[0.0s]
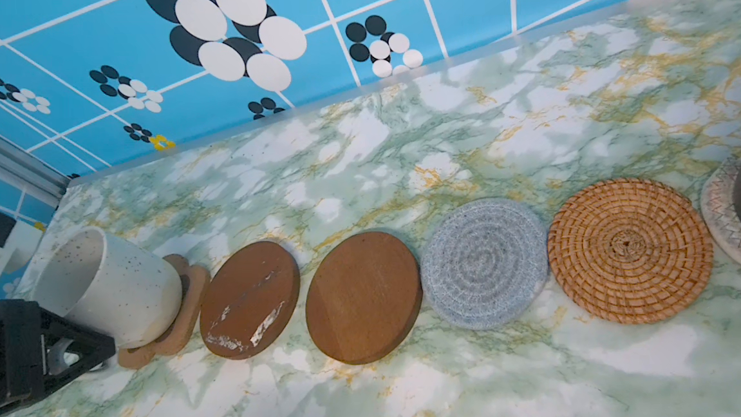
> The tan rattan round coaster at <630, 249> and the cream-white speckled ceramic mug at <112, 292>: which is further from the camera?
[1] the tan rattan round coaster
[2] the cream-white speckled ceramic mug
[2]
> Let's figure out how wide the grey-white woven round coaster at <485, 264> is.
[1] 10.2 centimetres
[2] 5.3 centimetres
[1]
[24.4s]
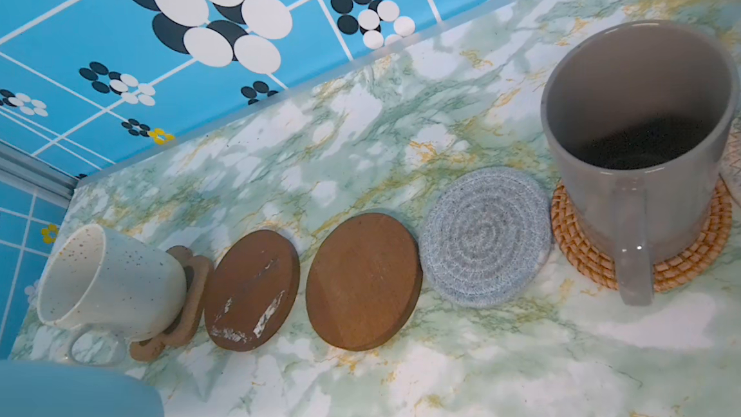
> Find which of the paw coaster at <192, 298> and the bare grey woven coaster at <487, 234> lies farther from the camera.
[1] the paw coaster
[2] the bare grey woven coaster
[1]
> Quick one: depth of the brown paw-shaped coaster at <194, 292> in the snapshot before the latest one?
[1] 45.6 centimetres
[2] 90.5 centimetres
[1]
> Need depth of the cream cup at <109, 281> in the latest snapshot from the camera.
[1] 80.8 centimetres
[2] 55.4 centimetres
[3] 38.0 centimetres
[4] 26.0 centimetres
[3]
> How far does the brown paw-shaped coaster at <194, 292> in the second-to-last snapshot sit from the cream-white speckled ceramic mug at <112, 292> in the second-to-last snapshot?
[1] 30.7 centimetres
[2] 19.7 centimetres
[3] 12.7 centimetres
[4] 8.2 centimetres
[4]
